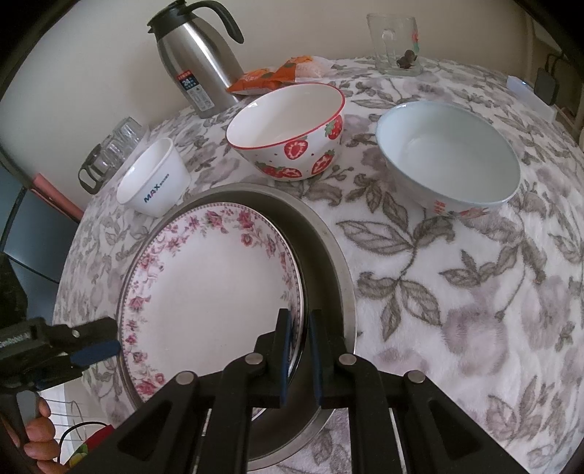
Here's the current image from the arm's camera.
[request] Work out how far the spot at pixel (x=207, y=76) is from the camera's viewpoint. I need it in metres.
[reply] Around 0.28 metres
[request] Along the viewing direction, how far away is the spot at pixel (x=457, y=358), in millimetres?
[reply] Around 108 millimetres
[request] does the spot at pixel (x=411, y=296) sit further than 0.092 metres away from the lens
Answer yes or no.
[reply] Yes
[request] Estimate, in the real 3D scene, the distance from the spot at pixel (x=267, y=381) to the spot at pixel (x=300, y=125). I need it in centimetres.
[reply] Around 25 centimetres
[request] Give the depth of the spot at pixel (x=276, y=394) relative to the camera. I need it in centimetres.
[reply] Around 7 centimetres
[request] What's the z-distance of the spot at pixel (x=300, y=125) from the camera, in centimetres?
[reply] Around 23 centimetres
